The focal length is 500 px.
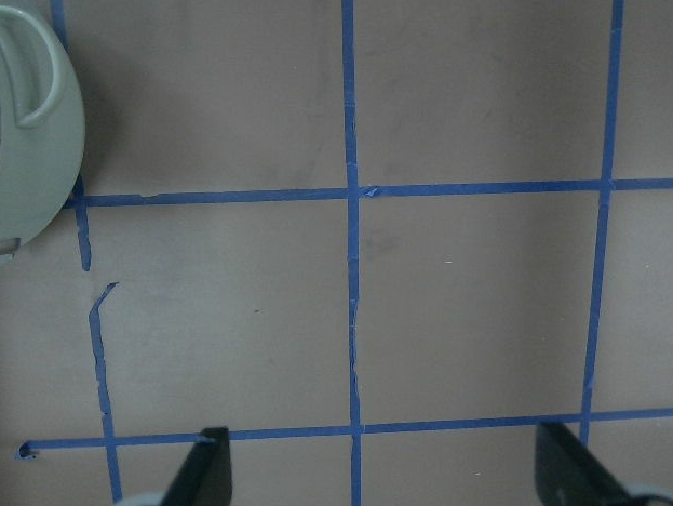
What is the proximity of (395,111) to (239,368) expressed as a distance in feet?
0.92

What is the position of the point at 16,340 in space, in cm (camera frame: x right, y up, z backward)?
(-30.0, -8.2, -47.1)

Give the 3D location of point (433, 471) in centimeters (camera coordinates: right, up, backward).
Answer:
(10.1, -22.8, -51.9)

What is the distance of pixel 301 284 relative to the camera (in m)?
0.47

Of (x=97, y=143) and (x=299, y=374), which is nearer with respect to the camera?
(x=97, y=143)

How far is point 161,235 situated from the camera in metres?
0.46

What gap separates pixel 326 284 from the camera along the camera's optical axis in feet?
1.54

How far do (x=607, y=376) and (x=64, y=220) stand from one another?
543 millimetres

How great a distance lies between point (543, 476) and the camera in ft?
0.45

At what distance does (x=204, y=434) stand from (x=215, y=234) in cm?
20.2

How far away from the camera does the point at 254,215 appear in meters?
0.46

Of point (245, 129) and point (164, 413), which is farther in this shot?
point (164, 413)

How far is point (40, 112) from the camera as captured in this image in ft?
1.03

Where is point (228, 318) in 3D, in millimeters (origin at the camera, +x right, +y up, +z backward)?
(-102, -62, -475)

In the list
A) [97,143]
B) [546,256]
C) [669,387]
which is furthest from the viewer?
[669,387]

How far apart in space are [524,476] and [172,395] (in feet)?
1.22

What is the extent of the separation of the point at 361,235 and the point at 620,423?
33.9 centimetres

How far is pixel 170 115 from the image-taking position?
43.4cm

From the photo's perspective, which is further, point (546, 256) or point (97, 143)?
point (546, 256)

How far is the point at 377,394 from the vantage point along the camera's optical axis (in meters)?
0.50

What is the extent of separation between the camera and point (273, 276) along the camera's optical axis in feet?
1.53

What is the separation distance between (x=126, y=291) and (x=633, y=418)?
1.719 ft

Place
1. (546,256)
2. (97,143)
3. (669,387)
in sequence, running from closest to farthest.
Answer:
1. (97,143)
2. (546,256)
3. (669,387)
